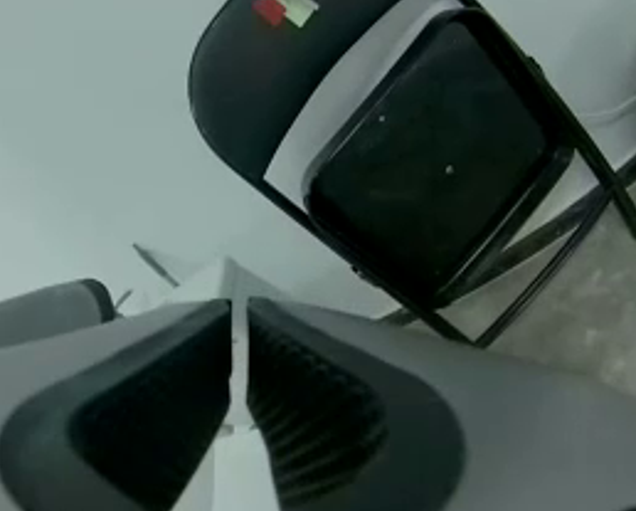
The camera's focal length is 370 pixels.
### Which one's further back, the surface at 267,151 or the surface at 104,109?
The surface at 104,109.

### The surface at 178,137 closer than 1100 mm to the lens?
Yep.

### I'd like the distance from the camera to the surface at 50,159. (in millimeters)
~727 mm.

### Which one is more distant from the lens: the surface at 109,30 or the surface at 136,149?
The surface at 136,149.

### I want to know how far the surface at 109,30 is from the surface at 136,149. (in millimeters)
~269 mm.

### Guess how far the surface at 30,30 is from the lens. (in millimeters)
~495 mm.

